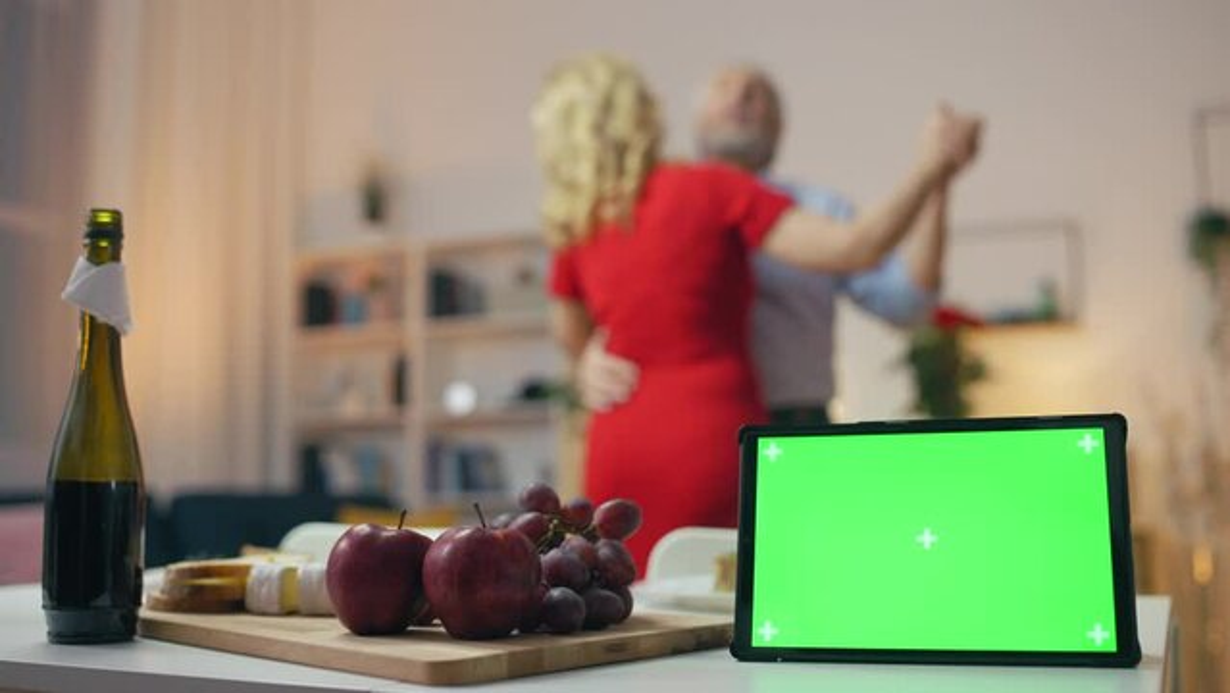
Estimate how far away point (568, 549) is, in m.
1.034
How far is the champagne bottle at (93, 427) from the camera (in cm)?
102.4
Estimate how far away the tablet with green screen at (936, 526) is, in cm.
88.3
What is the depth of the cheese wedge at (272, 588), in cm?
108.4
